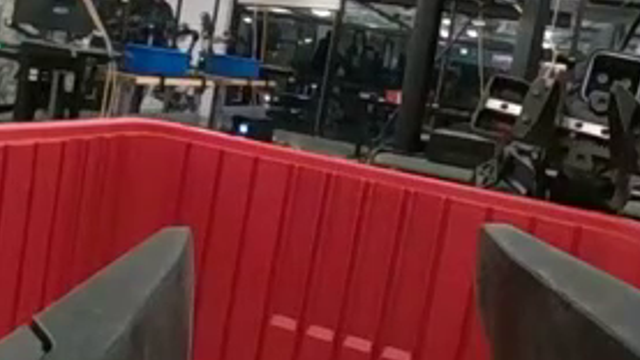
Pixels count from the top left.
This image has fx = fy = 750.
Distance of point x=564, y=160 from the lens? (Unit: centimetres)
64.0
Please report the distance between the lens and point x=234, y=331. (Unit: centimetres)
59.0
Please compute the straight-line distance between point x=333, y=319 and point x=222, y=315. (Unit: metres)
0.089
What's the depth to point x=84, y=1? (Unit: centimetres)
418.6
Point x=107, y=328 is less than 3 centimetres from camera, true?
nope
